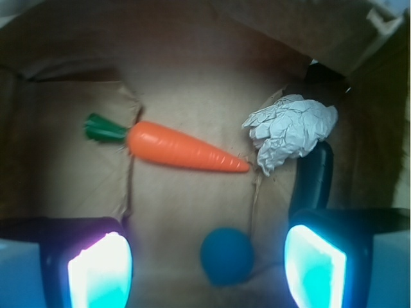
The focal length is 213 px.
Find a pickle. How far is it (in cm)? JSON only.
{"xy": [312, 176], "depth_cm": 15.8}
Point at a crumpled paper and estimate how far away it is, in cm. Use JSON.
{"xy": [289, 128], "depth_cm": 12.7}
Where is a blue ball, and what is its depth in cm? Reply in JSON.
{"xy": [226, 255], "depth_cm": 14.4}
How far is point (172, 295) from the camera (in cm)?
16.3
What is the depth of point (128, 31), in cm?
14.1
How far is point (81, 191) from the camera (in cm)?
16.6
